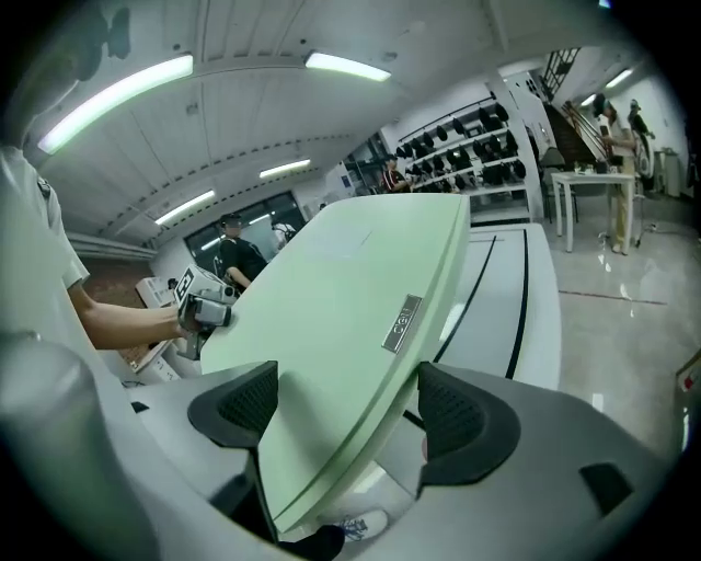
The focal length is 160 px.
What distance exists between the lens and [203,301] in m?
0.191

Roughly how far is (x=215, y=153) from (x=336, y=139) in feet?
8.987

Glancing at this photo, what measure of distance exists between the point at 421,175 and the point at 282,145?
2.758 m

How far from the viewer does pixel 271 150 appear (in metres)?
2.559

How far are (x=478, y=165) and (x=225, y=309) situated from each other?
322.6 centimetres

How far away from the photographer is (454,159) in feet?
6.617

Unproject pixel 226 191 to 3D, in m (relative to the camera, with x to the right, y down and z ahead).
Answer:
(-2.896, -2.176, 3.144)

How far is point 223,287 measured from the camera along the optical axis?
0.895ft

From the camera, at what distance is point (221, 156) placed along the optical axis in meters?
1.955

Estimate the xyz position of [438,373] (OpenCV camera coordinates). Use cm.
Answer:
(4.5, 4.5, 7.0)

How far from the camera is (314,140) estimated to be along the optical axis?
2987 mm

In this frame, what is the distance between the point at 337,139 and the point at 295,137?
1255mm

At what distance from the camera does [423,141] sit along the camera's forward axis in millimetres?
2175

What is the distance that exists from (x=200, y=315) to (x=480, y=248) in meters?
0.562

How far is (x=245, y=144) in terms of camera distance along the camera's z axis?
2.020 m

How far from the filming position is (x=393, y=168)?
2.594m

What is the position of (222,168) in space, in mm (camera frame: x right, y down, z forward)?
(-2161, -1980, 2132)
